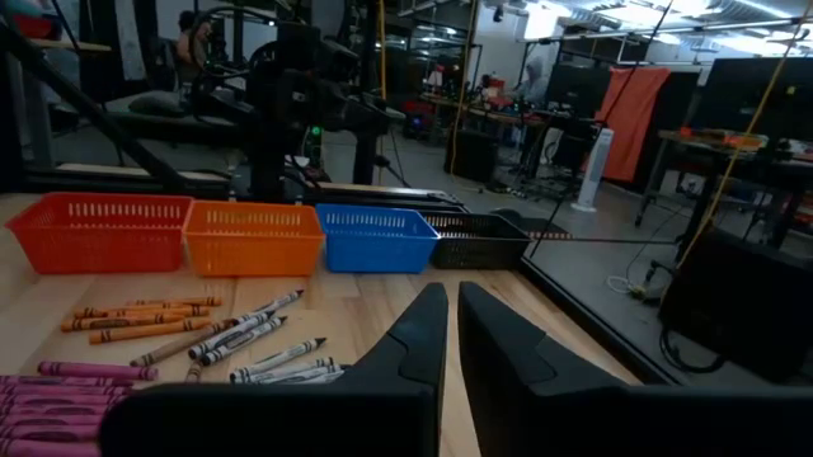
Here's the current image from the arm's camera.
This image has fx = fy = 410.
Q: Tell me whether the tan crayon at (187, 342) has to head closer to the camera or farther from the camera to reach the blue basket at (382, 239).
A: Farther
Q: The blue basket at (382, 239): which way does the tan crayon at (187, 342) have to move to get there, right or left?
A: Right
Q: Based on the image, is the blue basket at (382, 239) less than 86 millimeters across? Reply YES or NO.
A: NO
Q: In camera terms, the target is the grey crayon at (311, 344): what left/right, up/down and forward/back move should the tan crayon at (187, 342) make to get there? No need to be exact.
A: 102 millimeters to the right / 8 millimeters down / 23 millimeters forward
Q: With the blue basket at (382, 239) as the fixed target, is the tan crayon at (187, 342) moved down or up in the image?
A: Up
